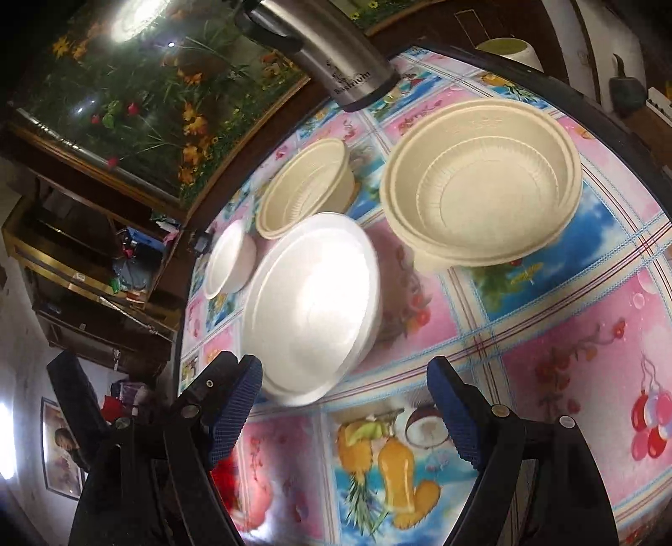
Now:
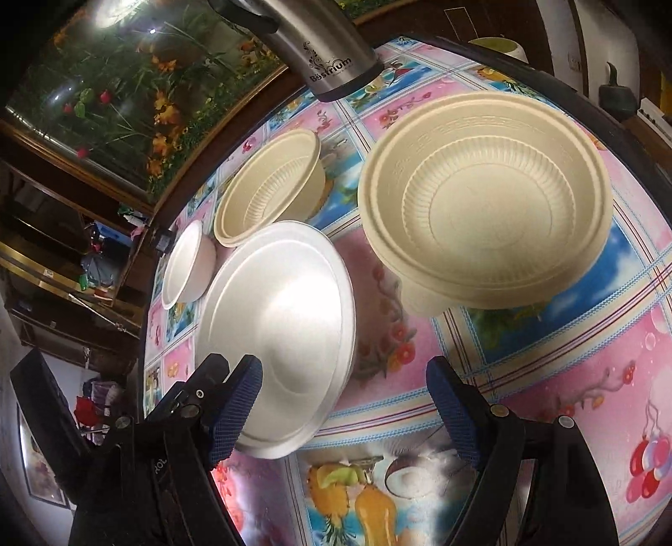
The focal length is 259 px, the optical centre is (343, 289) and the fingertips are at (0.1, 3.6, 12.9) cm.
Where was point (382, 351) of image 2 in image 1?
[403, 317]
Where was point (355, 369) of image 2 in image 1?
[379, 334]
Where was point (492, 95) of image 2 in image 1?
[491, 101]
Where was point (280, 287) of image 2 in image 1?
[318, 268]
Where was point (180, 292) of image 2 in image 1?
[223, 283]
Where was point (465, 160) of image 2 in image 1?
[469, 158]
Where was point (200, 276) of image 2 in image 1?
[242, 268]
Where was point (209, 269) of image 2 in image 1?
[250, 261]
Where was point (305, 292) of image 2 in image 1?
[339, 272]
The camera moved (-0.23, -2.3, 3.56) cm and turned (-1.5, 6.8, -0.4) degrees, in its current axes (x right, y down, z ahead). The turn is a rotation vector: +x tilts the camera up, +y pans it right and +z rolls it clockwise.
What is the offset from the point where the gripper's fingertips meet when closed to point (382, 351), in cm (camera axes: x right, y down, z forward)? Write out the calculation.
Match in image 1: (403, 317)
Lens distortion: small
Corrected for the turn = (403, 317) rotated by (1.5, -6.8, 0.4) degrees = (371, 310)
Parallax in y = 310 - 351 = -41 px
Pixels from centre = 310 - 289 = 21 px
Depth = (focal length × move down - pixels from centre × move ahead) / parallax = (259 × (-2.3) - 21 × 3.56) / (-41) = (-595.7 - 74.76) / (-41) = -670.46 / (-41) = 16.4 cm
Right of the camera ≈ 2.6 cm
Down from the camera ≈ 4.1 cm
From the fingertips = (right, down, depth) - fingertips = (2.6, 4.1, 16.4) - (0.1, 3.6, 12.9) = (2.5, 0.5, 3.5) cm
If I closed now, would that point be between the fingertips? no
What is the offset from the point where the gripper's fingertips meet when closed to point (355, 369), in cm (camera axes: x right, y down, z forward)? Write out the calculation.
Match in image 1: (379, 334)
Lens distortion: small
Corrected for the turn = (379, 334) rotated by (1.5, -6.8, 0.4) degrees = (348, 327)
Parallax in y = 327 - 369 = -42 px
Pixels from centre = 327 - 289 = 38 px
Depth = (focal length × move down - pixels from centre × move ahead) / parallax = (259 × (-2.3) - 38 × 3.56) / (-42) = (-595.7 - 135.28) / (-42) = -730.98 / (-42) = 17.4 cm
Right of the camera ≈ 0.9 cm
Down from the camera ≈ 5.5 cm
From the fingertips = (right, down, depth) - fingertips = (0.9, 5.5, 17.4) - (0.1, 3.6, 12.9) = (0.8, 1.9, 4.5) cm
If I closed now, would that point be between the fingertips? no
